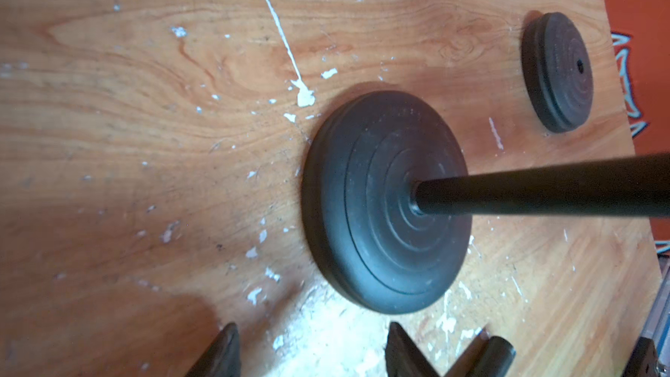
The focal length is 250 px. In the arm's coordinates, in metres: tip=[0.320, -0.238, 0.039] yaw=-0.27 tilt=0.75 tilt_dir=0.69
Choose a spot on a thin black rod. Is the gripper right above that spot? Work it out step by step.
Thin black rod: pixel (542, 191)
Spot straight below the gripper: (288, 316)
Error right in the image ≈ 0.052 m
Error up in the image ≈ 0.048 m
Image right, in the arm's axes = (cos(yaw), sin(yaw)) = (cos(-0.27), sin(-0.27)) = (0.964, -0.267)
Image up, in the arm's axes = (-sin(yaw), cos(yaw)) = (0.267, 0.964)
Move = error right × image right + error up × image up = 0.052 × (0.964, -0.267) + 0.048 × (0.267, 0.964) = (0.063, 0.032) m
Target = tip + move = (0.320, -0.238) + (0.063, 0.032) = (0.383, -0.206) m
Distance to move = √(0.063² + 0.032²) = 0.071 m
Lined up (within 0.02 m)? 0.071 ≥ 0.02, so no
